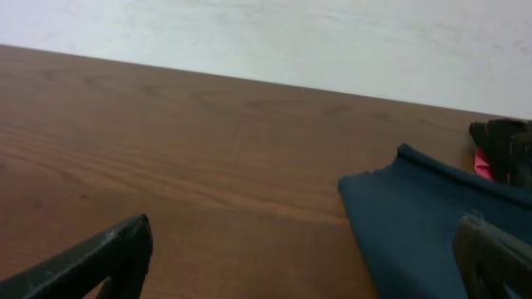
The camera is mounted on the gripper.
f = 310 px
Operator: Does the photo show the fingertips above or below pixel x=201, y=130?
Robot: below
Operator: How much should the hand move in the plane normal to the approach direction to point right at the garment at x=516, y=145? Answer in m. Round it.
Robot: right: 0.28 m, down: 0.12 m
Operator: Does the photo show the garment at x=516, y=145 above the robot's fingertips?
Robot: yes
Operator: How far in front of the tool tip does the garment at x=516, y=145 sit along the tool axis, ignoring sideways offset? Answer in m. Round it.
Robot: about 0.29 m
